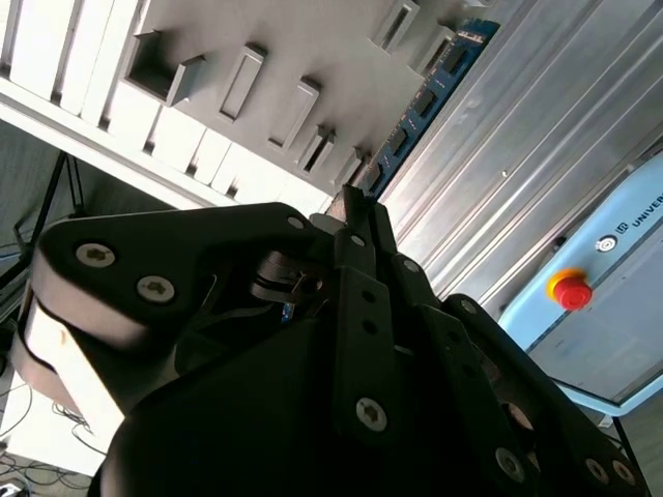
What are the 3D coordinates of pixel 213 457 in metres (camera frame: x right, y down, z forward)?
(-0.016, 0.029, 0.055)

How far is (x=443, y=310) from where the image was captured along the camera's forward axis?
123 millimetres

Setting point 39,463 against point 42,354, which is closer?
point 42,354

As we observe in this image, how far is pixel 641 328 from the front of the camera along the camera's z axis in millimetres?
414

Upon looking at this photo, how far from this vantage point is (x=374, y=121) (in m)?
0.34

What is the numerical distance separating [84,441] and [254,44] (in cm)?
203.8

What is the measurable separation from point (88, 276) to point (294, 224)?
5.8 cm

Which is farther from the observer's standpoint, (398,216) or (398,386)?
(398,216)

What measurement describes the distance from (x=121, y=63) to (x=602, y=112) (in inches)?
15.30

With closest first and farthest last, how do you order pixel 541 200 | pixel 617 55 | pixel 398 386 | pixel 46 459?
1. pixel 398 386
2. pixel 617 55
3. pixel 541 200
4. pixel 46 459

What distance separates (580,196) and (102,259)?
40.3 centimetres

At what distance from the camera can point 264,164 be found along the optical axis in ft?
1.19

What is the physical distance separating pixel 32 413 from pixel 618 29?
219.1cm

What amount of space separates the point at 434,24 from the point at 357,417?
30.6 cm

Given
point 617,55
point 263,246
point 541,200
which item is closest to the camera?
point 263,246

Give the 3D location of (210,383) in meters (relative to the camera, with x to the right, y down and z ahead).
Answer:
(-0.019, 0.022, 0.064)

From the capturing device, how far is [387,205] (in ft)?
1.25

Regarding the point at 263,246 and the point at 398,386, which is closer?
the point at 398,386

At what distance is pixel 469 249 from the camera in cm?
40.2

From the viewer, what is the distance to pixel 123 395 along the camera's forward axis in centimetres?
6.6

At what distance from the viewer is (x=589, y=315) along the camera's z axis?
40.0 cm

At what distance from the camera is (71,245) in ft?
0.24

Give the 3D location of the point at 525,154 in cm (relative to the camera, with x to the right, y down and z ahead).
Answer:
(16.8, -7.8, 35.2)
